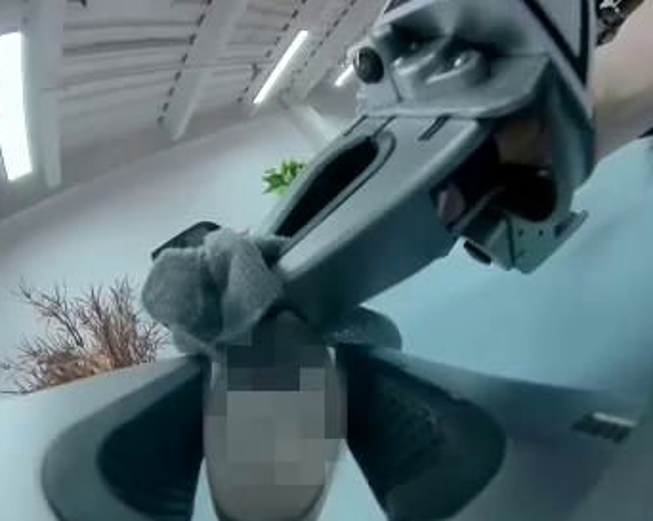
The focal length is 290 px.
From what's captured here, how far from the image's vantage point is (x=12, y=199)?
2.05 metres

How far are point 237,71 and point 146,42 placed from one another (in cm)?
209.0

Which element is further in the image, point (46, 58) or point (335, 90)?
point (335, 90)

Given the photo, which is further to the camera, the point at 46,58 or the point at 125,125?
the point at 125,125

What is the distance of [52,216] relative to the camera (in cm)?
238.0

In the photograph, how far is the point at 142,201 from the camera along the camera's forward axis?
125.28 inches

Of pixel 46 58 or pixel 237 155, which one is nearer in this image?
pixel 46 58

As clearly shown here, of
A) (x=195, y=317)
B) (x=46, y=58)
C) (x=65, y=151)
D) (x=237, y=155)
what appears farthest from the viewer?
(x=237, y=155)

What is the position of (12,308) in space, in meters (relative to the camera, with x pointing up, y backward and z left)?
(-0.662, -1.920, 3.078)

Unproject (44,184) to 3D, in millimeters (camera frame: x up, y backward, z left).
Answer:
(769, -2333, 3282)

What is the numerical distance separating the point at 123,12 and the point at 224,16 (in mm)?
1387

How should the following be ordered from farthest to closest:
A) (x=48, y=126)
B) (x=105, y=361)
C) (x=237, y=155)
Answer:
(x=237, y=155) > (x=48, y=126) > (x=105, y=361)

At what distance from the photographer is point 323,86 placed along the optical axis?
5.21m

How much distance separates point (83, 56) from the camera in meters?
1.66

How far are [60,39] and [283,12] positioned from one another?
137.53 inches

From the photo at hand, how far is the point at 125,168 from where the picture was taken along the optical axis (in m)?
3.10

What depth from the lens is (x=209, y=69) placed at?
294.9 cm

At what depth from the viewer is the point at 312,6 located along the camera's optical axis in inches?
139.16

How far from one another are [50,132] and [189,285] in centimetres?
327.4

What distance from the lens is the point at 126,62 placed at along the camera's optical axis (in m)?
2.15

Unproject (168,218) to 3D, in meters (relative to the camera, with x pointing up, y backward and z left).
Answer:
(0.504, -3.374, 2.047)

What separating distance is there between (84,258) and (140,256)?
25.46 inches

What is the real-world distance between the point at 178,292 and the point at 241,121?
562.2 cm
